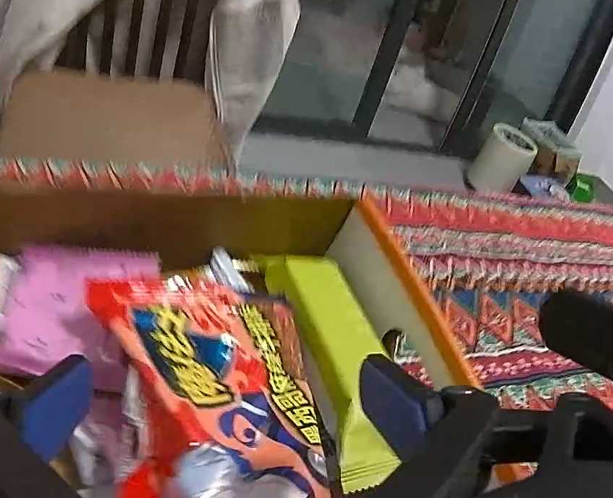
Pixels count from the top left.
Work out how far the pink packet at pixel (60,306) is from the camera's viewpoint. Use inches. Digits only.
Answer:
9.1
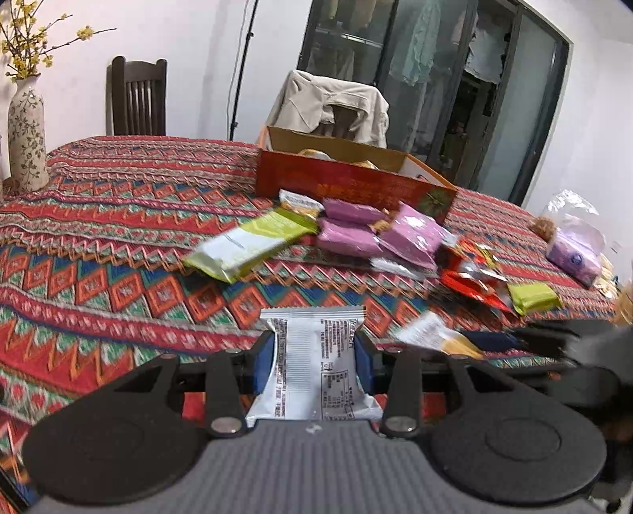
Work out how far point (187,194) is from the camera's viewpoint. Use inches. Digits only.
Answer:
15.0
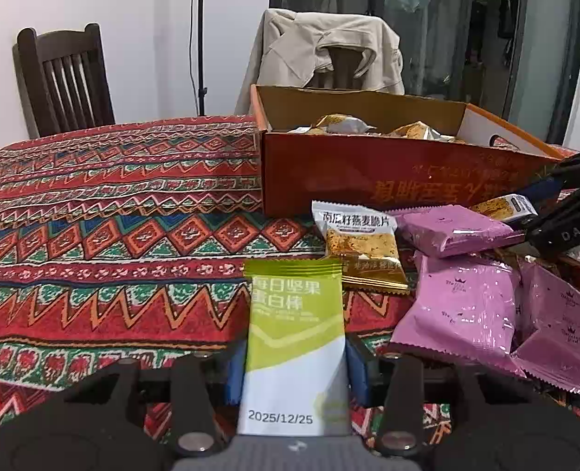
Work out how far the patterned tablecloth at pixel (93,233) is from the camera's viewpoint. Use inches. Digits only.
Answer:
9.8
